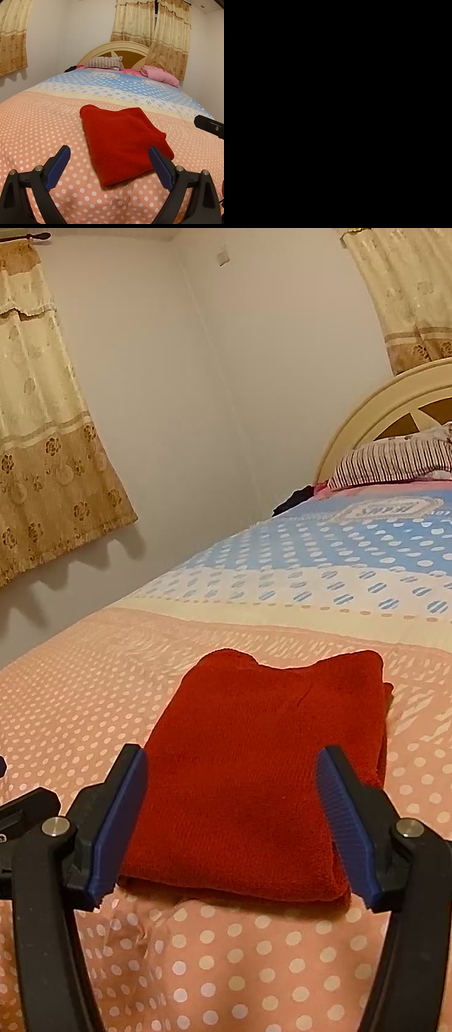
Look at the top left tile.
Give me the depth of the pink pillow near <160, 74>. Tell me briefly.
Answer: Approximately 1.30 m.
distance from camera to pixel <149, 131>? Answer in a sentence.
Answer: It's roughly 0.25 m from the lens.
Say how far the headboard near <118, 47> is from the polka-dot bedspread near <25, 130>. Answer in a sentence.
Answer: The distance is about 1.84 m.
